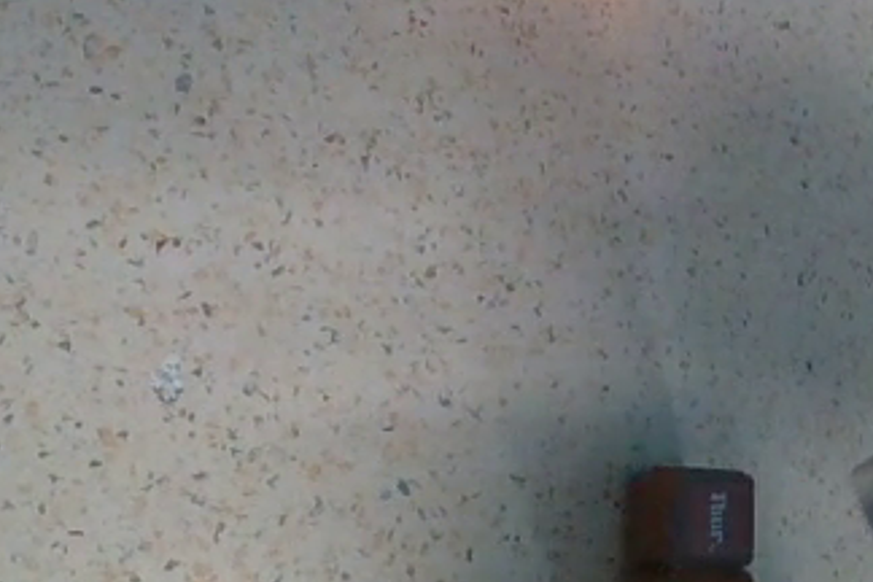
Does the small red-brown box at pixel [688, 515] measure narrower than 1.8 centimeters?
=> No
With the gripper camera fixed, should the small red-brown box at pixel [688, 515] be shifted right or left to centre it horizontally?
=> Left
